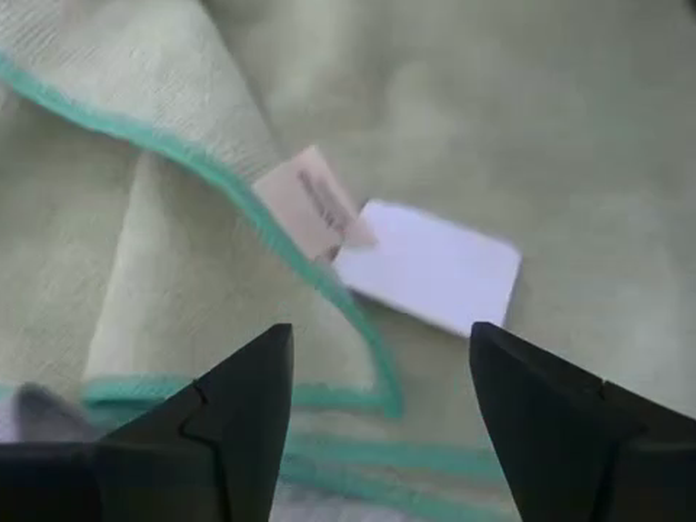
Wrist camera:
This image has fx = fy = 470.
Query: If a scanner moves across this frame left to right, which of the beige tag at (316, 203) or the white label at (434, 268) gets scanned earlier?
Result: the beige tag
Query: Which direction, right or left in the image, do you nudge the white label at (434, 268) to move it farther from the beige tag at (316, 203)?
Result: right
